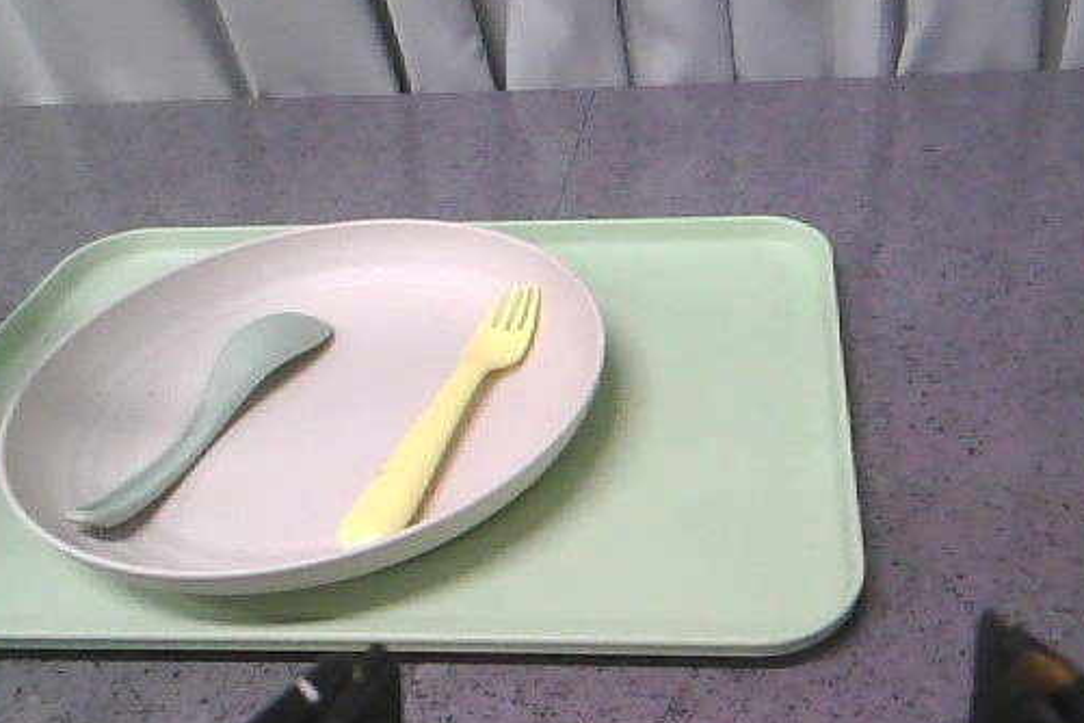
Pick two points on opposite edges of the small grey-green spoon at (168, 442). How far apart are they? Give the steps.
Actual size ≈ 12.7 cm
Opposite edges: (83, 524), (303, 314)
Apparent size = √((303 - 83)² + (524 - 314)²) = 304 px
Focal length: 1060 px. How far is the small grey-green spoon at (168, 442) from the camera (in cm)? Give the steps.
Depth = focal length × actual size / apparent size = 1060 × 12.7 / 304 = 44.3 cm
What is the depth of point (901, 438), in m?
0.405
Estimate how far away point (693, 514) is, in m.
0.376
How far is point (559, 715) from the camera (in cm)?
31.7
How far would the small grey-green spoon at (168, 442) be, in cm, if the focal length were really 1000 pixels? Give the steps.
Depth = focal length × actual size / apparent size = 1000 × 12.7 / 304 = 41.8 cm
